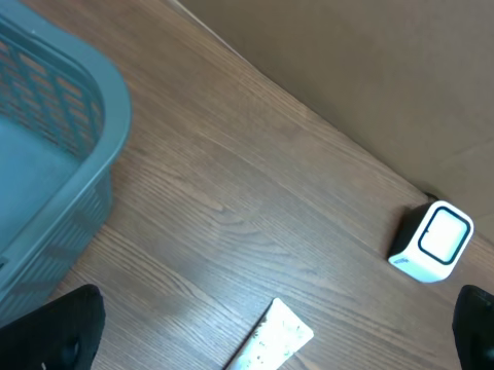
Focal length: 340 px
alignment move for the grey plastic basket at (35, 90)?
9.4 inches to the left / 0.5 inches up
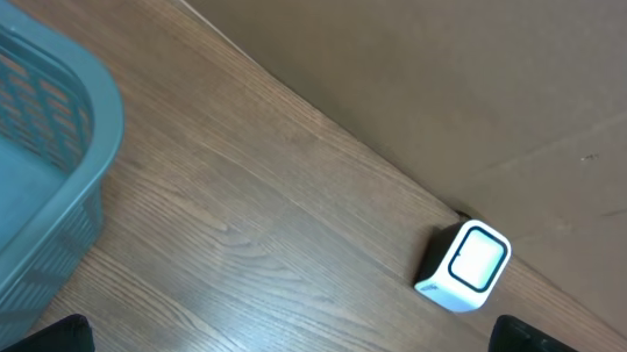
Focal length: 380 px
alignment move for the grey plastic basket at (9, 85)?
9.2 inches to the left / 0.9 inches up
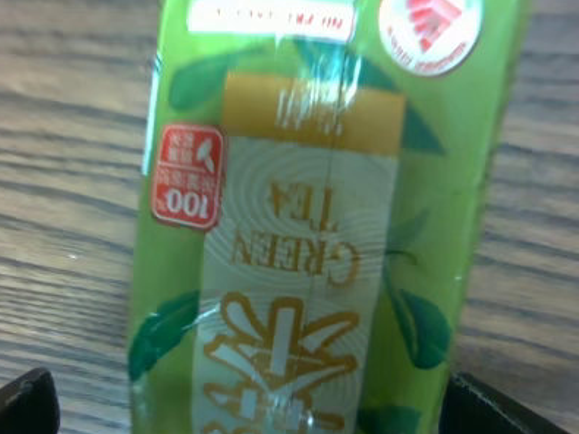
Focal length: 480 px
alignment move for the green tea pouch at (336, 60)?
0.5 inches to the right / 2.5 inches up
